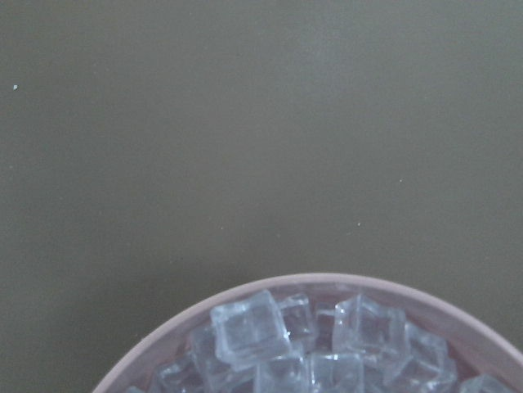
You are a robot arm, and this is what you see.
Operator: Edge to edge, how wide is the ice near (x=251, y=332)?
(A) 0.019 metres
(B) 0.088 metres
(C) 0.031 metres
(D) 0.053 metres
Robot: (C) 0.031 metres
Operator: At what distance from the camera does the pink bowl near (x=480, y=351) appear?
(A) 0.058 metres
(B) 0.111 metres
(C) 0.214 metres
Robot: (C) 0.214 metres
